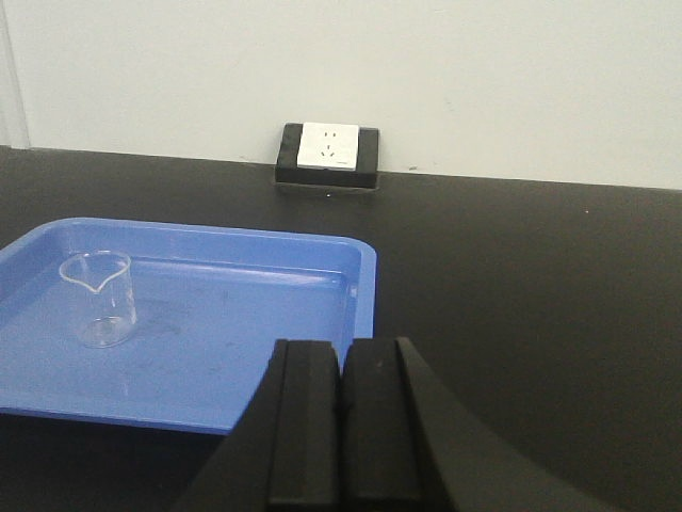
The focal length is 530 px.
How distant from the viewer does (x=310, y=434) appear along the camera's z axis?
84mm

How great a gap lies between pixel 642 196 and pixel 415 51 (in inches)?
15.32

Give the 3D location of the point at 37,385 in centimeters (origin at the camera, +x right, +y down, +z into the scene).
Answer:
(-20.7, 10.1, 36.4)

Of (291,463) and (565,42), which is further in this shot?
(565,42)

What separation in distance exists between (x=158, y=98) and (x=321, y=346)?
31.74 inches

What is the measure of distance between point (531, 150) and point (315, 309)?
50.7 centimetres

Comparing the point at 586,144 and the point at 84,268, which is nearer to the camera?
the point at 84,268

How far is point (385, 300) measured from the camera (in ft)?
1.59

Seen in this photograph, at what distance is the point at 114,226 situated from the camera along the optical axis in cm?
52.7

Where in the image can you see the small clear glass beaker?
(99, 298)

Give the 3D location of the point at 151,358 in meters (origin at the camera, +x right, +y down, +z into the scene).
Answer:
(-0.139, 0.089, 0.393)

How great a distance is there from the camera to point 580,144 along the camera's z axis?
80.1cm

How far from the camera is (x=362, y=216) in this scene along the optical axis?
666 millimetres

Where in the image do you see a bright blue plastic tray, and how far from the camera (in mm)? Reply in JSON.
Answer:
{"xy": [214, 373], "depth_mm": 383}

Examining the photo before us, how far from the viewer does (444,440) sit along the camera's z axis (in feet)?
0.26

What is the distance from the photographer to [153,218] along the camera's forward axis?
25.03 inches

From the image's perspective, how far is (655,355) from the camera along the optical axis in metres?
0.43

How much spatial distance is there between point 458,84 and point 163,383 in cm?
60.3

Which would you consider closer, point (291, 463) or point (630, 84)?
point (291, 463)
